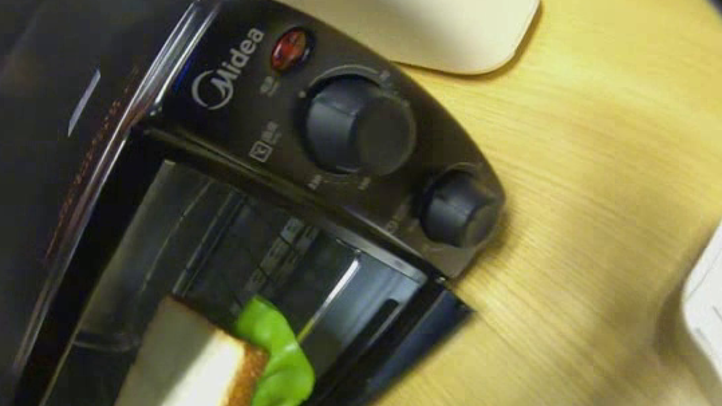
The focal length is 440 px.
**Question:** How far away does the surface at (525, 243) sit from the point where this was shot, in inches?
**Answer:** about 9.3 in

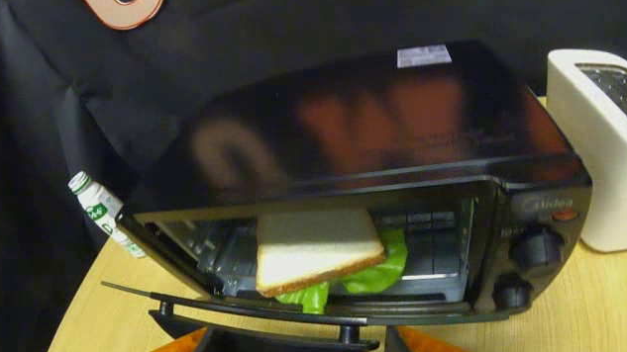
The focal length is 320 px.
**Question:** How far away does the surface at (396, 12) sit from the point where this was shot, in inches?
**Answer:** about 18.8 in

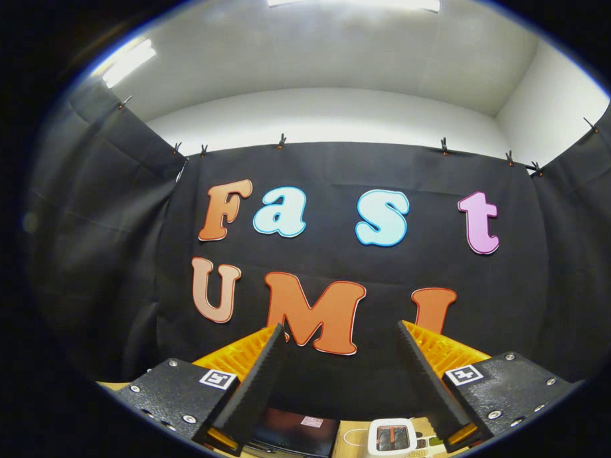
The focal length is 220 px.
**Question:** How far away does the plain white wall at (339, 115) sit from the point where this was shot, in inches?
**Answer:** about 62.8 in

